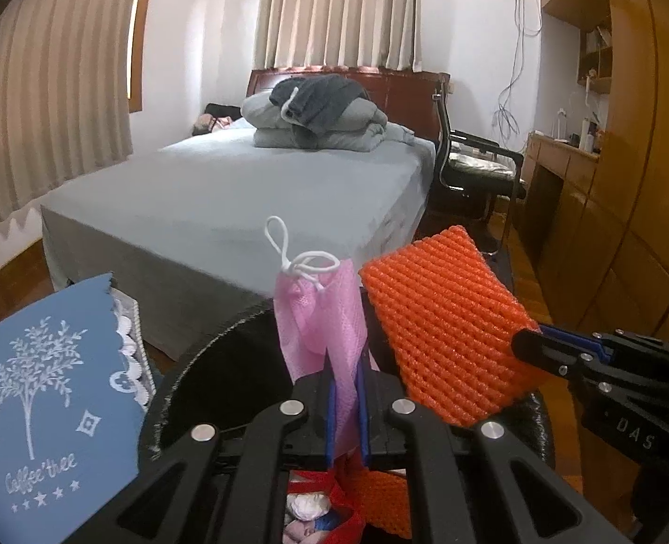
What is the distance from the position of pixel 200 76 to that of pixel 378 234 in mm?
2777

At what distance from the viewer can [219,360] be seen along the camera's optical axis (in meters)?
0.243

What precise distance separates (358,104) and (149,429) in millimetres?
1469

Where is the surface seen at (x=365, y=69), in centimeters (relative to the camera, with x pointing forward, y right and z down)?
(185.6, 23.1, -160.0)

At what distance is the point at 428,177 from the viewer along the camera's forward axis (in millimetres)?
1587

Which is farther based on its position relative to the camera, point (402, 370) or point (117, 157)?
point (117, 157)

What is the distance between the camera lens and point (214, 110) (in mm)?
2334

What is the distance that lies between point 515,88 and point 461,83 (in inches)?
17.58

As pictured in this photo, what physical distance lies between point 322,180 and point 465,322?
77.9 centimetres

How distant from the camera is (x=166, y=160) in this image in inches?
47.23

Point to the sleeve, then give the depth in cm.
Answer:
(444,324), 16.9 cm

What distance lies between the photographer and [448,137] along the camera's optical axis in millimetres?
1199

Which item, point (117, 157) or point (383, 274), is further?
point (117, 157)

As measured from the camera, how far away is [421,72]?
1.720 m

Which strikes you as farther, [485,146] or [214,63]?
[214,63]

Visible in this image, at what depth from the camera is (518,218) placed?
72.62 inches

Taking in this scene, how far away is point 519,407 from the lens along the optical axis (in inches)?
7.65

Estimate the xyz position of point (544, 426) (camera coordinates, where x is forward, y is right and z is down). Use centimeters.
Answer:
(16.6, 17.5, 13.0)

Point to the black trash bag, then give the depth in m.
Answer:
(233, 352), 0.256 m

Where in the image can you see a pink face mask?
(320, 314)

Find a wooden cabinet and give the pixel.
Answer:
[618, 192]
